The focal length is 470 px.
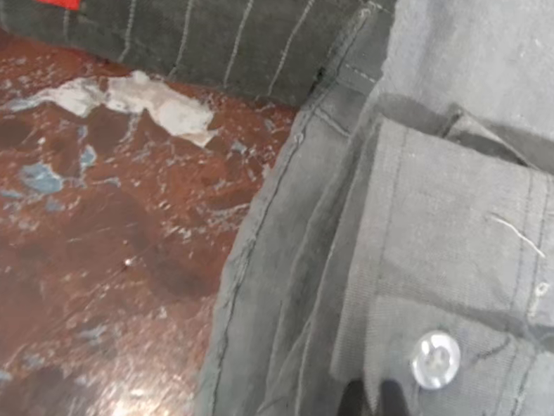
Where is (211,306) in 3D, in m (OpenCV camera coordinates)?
(-0.017, 0.026, 0.151)

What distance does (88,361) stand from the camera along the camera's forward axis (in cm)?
15.3

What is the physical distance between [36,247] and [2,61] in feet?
0.165

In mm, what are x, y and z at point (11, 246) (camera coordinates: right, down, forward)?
(-71, 8, 153)

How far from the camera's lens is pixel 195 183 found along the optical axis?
5.87 inches

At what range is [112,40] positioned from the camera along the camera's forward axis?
4.54 inches

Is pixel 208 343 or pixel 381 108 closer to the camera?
pixel 381 108

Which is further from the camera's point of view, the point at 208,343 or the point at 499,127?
the point at 208,343

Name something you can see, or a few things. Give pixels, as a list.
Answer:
- white button [434, 359]

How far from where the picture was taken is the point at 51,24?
0.113m

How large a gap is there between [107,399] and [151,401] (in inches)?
0.46

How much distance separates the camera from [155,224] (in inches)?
5.92

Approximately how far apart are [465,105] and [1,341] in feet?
0.468

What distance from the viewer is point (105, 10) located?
0.109 metres

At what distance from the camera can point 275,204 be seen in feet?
0.463

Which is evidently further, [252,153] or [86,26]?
[252,153]

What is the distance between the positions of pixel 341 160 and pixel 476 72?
0.046m

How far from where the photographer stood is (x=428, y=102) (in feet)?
0.426
